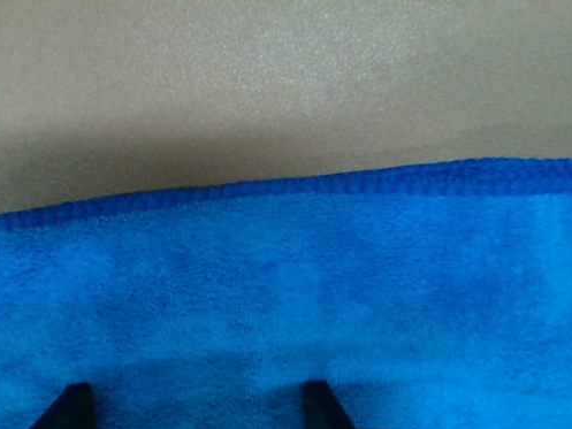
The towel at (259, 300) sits 5 cm from the gripper's fingertips.
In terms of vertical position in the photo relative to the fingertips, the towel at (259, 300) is further up.
